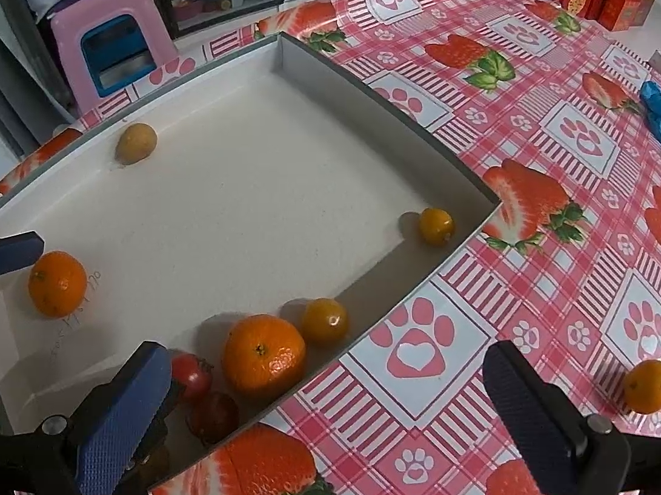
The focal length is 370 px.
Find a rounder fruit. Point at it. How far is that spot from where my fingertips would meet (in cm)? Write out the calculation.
Where the fingertips would meet: at (328, 341), depth ≈ 12.9 cm
Rounder fruit: at (262, 362), depth ≈ 14.8 cm
Ahead = object depth - fingertip depth = 14.8 - 12.9 = 1.9 cm
Right of the fingertips ≈ -2.7 cm
Down from the fingertips ≈ 1.5 cm
Straight-line distance = √(ahead² + right² + down²) = √(1.9² + (-2.7)² + 1.5²) = 3.6 cm
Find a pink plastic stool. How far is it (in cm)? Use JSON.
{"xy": [114, 18], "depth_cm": 74.6}
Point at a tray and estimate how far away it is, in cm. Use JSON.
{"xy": [282, 187], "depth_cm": 23.0}
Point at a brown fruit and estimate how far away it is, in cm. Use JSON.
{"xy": [138, 141], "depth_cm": 22.5}
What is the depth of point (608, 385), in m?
0.167
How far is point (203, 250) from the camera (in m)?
0.207
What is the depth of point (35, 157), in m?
0.206
